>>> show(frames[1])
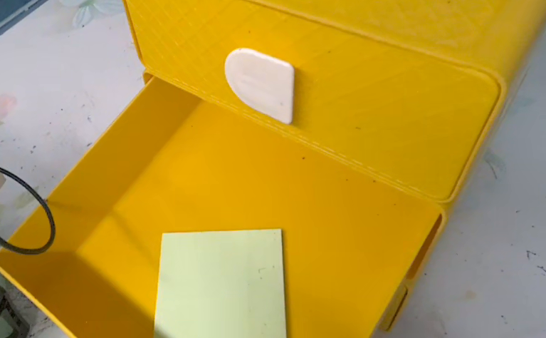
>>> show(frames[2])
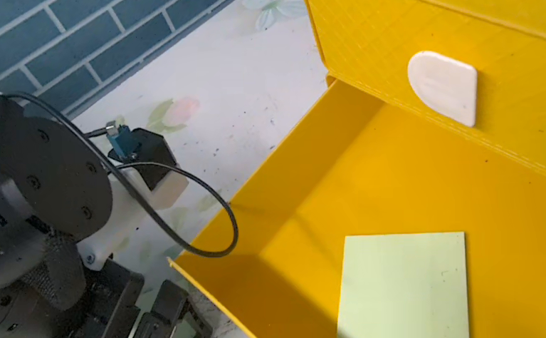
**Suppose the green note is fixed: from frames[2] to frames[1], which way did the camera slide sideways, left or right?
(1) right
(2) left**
1

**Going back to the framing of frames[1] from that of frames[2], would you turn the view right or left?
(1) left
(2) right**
2

